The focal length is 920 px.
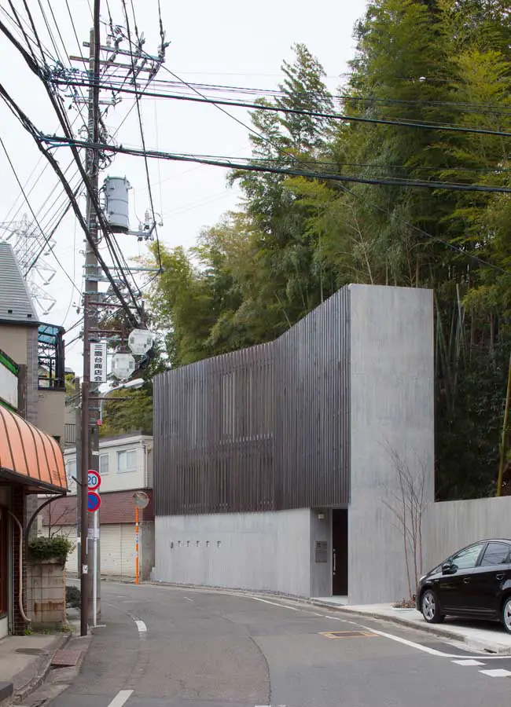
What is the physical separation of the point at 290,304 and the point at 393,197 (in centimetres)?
955

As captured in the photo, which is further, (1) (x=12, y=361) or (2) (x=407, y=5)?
(2) (x=407, y=5)

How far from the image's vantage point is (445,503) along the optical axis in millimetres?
21781

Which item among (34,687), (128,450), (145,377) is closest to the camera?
(34,687)

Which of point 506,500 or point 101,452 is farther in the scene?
point 101,452

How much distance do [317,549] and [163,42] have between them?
1405cm

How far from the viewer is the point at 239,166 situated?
43.5 feet

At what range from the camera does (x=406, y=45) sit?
72.4 feet

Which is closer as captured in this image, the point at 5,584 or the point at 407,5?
the point at 5,584

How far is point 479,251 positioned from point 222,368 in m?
12.8

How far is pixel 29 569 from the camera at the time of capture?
17.7 meters

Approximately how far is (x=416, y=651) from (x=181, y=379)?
23.9 m

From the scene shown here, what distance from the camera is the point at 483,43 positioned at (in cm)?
2266

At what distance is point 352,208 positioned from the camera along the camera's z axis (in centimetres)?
2630

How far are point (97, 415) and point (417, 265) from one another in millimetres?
10012

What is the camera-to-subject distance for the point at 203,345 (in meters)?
40.1

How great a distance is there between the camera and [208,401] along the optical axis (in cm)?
3412

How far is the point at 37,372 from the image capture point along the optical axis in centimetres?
1997

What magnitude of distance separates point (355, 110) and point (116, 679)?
63.5 feet

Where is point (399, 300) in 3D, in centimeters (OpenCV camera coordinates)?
(371, -136, 2359)

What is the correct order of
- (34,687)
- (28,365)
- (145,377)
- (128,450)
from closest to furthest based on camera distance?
(34,687) < (28,365) < (128,450) < (145,377)

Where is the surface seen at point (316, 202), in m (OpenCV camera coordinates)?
(1.82, -4.51, 27.36)

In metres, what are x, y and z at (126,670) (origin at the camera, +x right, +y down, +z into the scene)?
(-1.72, 4.25, 12.30)
